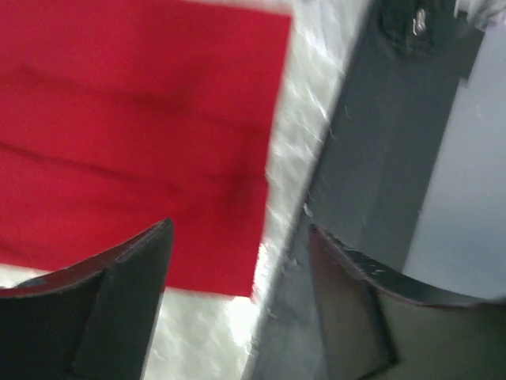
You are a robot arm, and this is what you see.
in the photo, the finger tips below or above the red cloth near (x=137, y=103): below
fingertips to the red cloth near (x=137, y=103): 195 mm
